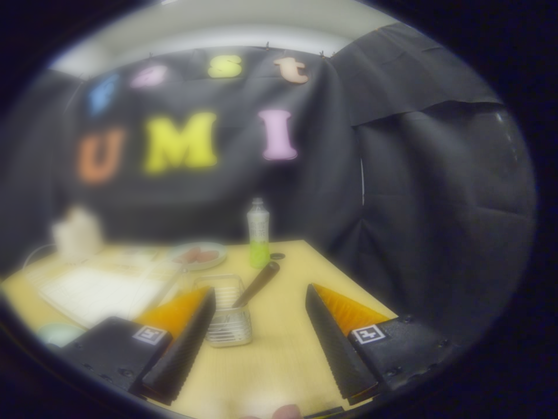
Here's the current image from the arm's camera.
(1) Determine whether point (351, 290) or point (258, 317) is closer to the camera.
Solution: point (258, 317)
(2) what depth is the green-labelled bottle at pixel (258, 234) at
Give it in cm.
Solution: 48.5 centimeters
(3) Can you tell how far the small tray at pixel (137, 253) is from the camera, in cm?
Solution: 52.1 centimeters
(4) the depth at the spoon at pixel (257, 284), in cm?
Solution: 17.4 centimeters
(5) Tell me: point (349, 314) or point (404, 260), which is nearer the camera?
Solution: point (349, 314)
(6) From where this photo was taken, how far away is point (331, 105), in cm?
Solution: 86.9 centimeters
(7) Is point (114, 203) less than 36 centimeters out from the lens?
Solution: no
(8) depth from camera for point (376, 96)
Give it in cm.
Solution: 65.1 centimeters
